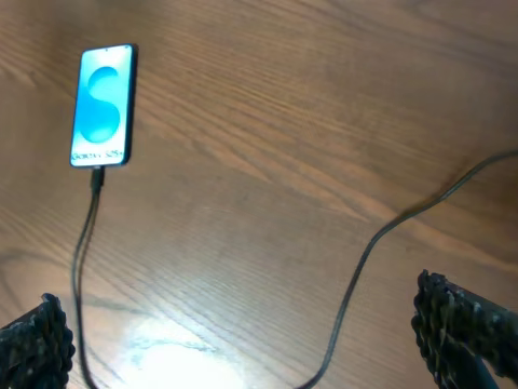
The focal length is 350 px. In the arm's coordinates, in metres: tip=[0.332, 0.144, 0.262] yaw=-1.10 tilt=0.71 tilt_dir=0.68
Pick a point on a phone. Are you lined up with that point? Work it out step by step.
Phone: at (101, 125)
Spot straight below the gripper: (278, 296)
Offset right in the image ≈ -0.204 m
Offset up in the image ≈ 0.196 m
Image right, in the arm's axes = (cos(yaw), sin(yaw)) = (cos(-1.10), sin(-1.10)) = (0.454, -0.891)
Image up, in the arm's axes = (-sin(yaw), cos(yaw)) = (0.891, 0.454)
Move = offset right · image right + offset up · image up = -0.204 · (0.454, -0.891) + 0.196 · (0.891, 0.454) = (0.082, 0.271) m
New position = tip + move = (0.332, 0.144) + (0.082, 0.271) = (0.414, 0.415) m
Distance to move = √(0.082² + 0.271²) = 0.283 m
Lined up (within 0.02 m)? 0.283 ≥ 0.02, so no
